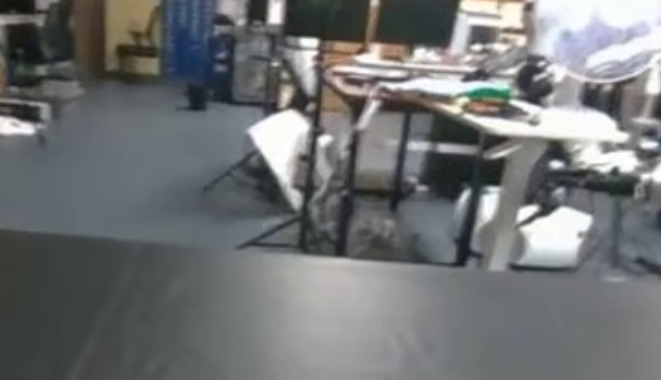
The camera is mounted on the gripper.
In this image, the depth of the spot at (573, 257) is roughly 9 feet.
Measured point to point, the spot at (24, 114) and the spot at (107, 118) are 2 feet apart.
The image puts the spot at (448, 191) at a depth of 13 feet.
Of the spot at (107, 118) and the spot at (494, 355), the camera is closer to the spot at (494, 355).
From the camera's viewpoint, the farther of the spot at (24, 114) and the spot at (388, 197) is the spot at (24, 114).
